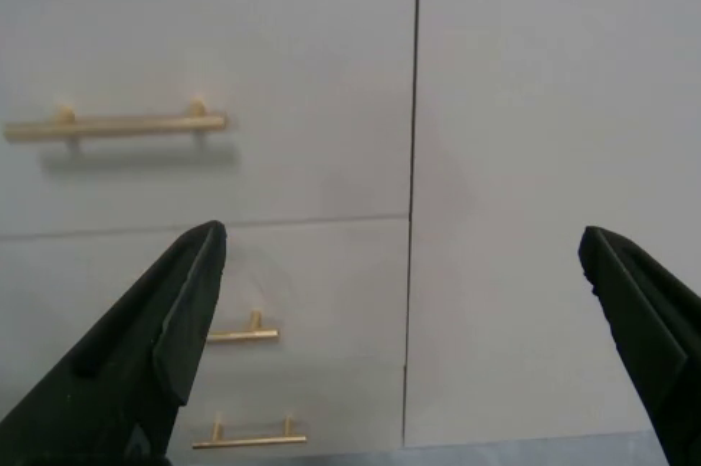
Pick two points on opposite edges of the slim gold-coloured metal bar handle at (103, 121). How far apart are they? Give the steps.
Actual size ≈ 14.1 cm
Endpoints: (4, 127), (224, 115)
Size in pixels = √((224 - 4)² + (127 - 115)²) = 220 px
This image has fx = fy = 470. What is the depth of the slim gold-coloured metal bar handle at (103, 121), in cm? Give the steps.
Distance from the camera = focal length · actual size / size in pixels = 470 · 14.1 / 220 = 30.1 cm
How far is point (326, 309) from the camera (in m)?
0.483
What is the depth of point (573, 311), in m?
0.523
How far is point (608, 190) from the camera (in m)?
0.404
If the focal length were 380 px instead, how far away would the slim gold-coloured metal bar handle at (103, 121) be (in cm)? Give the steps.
Distance from the camera = focal length · actual size / size in pixels = 380 · 14.1 / 220 = 24.4 cm
